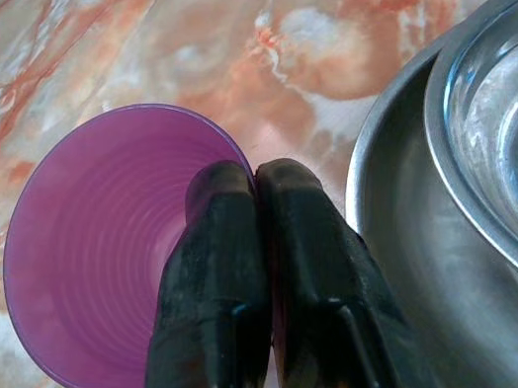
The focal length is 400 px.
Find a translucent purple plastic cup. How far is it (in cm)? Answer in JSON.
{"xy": [98, 225], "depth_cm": 14.8}
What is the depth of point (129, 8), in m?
0.39
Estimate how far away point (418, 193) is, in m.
0.16
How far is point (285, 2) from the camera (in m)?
0.29
